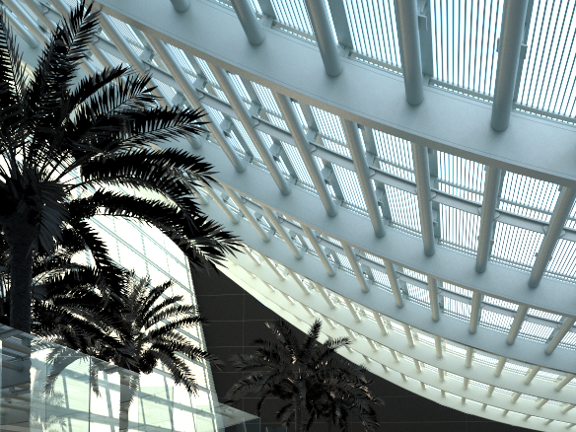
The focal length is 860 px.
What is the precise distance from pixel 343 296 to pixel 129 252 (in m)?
14.3

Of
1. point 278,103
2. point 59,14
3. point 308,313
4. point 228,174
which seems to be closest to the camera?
point 278,103

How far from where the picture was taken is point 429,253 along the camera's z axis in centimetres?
1535

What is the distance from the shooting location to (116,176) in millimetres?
10737

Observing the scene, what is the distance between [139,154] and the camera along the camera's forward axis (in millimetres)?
11571

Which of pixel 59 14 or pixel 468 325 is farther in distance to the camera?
pixel 468 325

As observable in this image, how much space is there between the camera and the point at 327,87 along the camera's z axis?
10040 mm

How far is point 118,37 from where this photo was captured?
43.4 ft

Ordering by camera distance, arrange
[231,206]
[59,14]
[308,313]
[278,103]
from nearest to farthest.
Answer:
[278,103], [59,14], [231,206], [308,313]

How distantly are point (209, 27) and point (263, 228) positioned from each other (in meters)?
11.7

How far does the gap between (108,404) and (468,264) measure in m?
7.61

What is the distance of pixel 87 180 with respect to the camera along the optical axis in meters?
11.6

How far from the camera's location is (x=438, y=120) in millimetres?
9691

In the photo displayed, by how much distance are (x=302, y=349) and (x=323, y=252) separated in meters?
8.79

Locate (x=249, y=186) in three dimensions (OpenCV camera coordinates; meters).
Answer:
(-0.70, -0.50, 16.49)

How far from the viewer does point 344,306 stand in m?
28.9

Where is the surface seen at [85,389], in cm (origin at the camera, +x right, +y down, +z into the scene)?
(-223, 186, 942)

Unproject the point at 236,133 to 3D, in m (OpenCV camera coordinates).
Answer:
(-0.88, -1.36, 15.89)

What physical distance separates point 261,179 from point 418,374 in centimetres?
1840

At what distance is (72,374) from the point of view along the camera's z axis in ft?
30.0

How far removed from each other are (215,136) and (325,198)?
206 centimetres

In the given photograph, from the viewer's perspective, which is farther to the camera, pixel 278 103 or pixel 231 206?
pixel 231 206

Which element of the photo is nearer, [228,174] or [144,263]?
[228,174]
